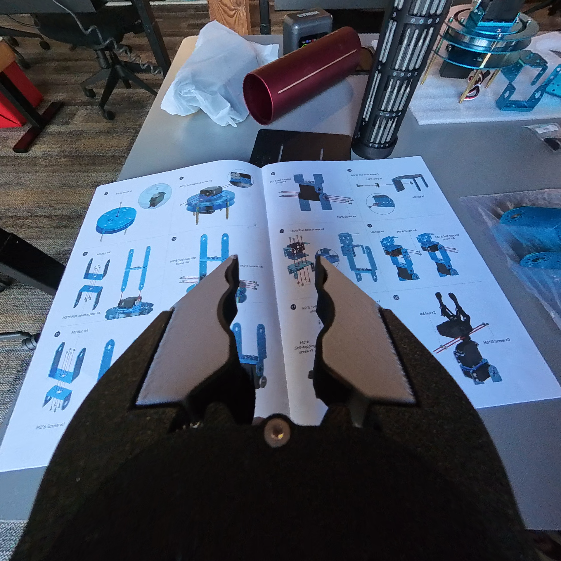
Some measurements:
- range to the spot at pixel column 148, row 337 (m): 0.079
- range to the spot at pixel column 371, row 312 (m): 0.091
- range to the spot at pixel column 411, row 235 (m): 0.251
